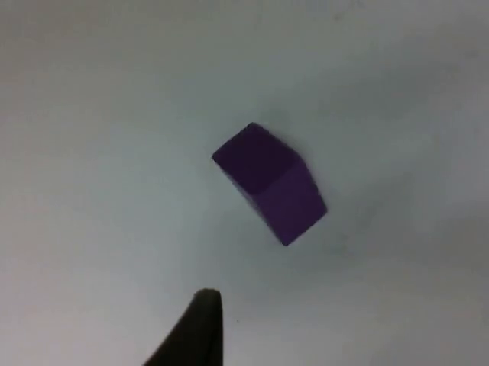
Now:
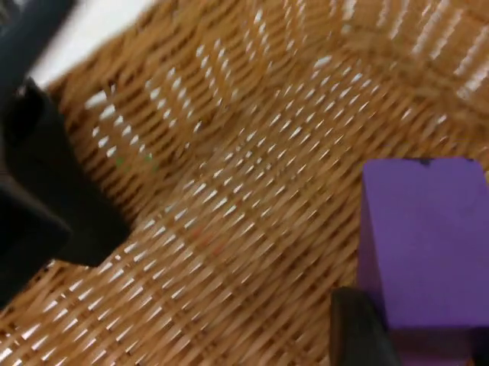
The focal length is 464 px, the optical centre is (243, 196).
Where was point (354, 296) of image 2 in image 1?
on the gripper
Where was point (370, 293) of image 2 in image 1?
on the gripper
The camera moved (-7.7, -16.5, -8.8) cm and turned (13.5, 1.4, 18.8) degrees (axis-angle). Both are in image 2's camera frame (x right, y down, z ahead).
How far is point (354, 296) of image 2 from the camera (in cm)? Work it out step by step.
Same point in image 1: it moves with the camera, so can't triangulate
Depth by eye ≈ 10.8 cm
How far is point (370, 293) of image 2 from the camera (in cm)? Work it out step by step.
Same point in image 1: it moves with the camera, so can't triangulate
Depth by eye ≈ 12.4 cm
